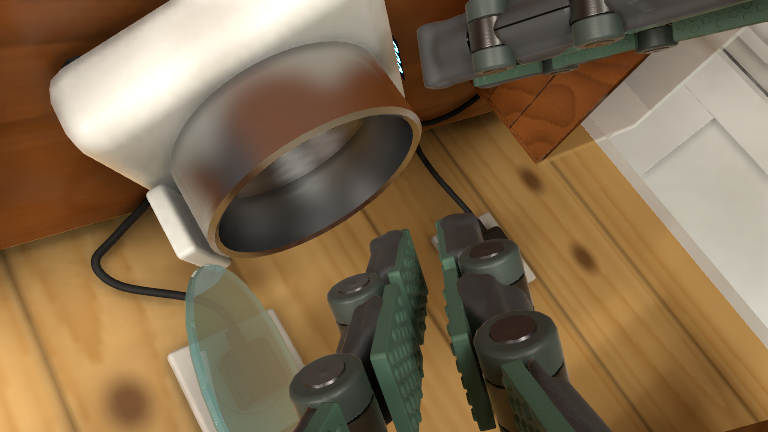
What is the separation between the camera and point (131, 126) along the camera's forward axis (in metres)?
0.260

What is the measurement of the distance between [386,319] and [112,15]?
8.88 inches

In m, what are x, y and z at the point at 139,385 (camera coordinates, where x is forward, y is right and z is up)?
(0.379, -0.164, -0.114)

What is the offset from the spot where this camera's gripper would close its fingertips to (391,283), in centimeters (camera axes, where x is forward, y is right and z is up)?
(-1.4, -1.2, 0.1)

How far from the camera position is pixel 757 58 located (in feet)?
4.439

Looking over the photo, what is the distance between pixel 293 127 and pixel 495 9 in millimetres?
104

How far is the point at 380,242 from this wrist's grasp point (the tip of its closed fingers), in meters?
0.021

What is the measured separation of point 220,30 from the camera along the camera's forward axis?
256 mm

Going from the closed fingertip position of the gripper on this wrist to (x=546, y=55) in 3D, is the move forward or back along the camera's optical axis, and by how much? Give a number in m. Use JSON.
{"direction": "forward", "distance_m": 0.032}

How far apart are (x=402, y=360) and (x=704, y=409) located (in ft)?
1.875

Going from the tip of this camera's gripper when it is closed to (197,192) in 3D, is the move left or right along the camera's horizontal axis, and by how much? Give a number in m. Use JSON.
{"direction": "left", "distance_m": 0.107}

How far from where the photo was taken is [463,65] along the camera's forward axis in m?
0.220

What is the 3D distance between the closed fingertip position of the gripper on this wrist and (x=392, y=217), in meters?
0.376

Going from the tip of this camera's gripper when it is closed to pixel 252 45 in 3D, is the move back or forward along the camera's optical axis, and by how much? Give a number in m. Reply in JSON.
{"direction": "forward", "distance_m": 0.091}

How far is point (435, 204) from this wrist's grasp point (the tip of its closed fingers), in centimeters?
41.1

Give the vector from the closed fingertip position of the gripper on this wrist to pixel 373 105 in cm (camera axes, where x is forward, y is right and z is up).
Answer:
(10.4, -2.0, 7.3)

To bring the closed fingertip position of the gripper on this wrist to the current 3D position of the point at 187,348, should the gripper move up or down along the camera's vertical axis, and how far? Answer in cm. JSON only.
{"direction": "down", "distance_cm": 7.3}

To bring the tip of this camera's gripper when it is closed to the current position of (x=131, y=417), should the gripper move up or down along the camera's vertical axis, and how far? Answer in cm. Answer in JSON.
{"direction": "down", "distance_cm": 11.1}

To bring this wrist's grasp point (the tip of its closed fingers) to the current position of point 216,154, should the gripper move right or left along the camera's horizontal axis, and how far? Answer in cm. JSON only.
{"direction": "left", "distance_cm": 9.4}

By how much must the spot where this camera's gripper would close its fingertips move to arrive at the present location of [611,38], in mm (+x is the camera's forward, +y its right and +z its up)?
(8, 57, 75)
